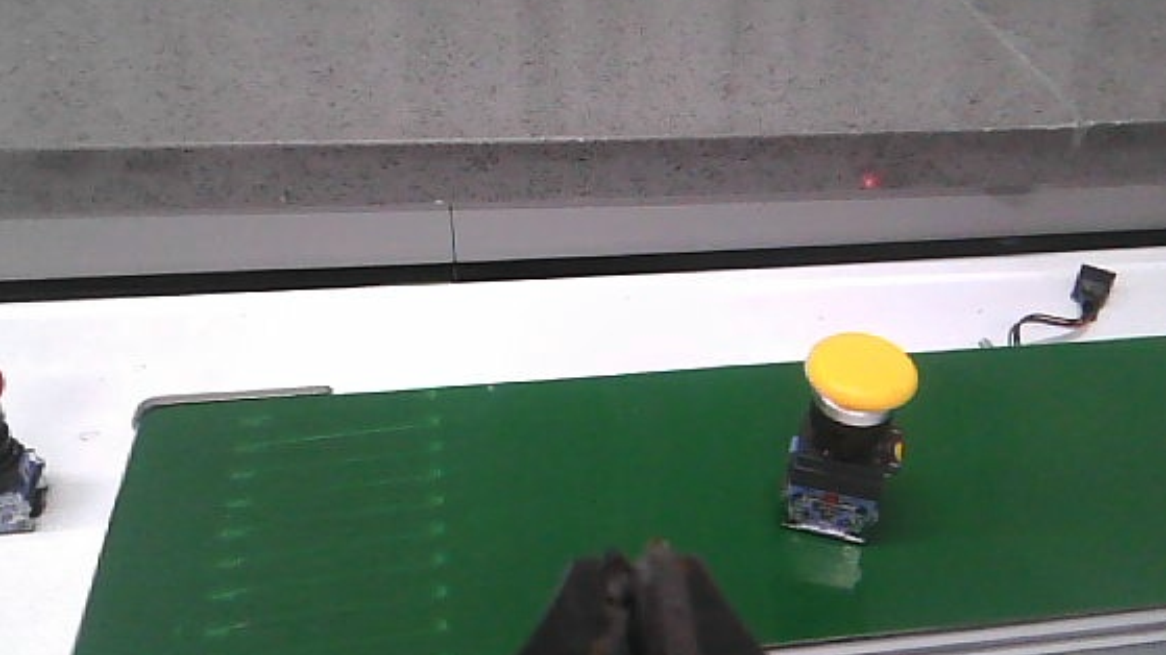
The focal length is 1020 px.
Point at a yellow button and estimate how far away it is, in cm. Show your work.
Location: (860, 372)
Endpoints: (806, 372), (916, 372)
Apparent size = 916 - 806 = 110 px
True size ≈ 3.8 cm
Depth = focal length · true size / apparent size = 1020 · 3.8 / 110 = 35.2 cm
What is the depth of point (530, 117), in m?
0.579
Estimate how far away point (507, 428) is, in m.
0.425
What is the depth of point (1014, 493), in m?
0.410
